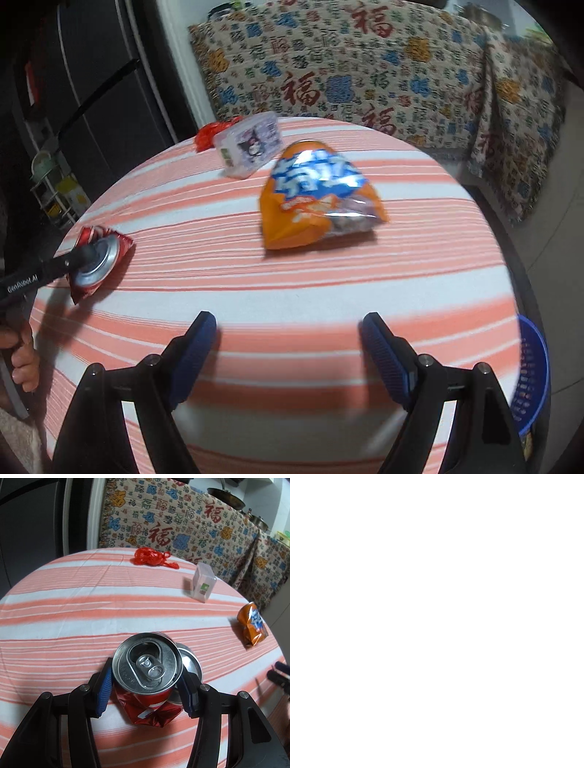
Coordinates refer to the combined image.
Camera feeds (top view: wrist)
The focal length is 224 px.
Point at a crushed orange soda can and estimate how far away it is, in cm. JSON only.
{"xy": [314, 197], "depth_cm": 13.7}
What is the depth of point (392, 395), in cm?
6.9
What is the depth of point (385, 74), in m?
0.45
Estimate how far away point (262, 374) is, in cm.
10.3
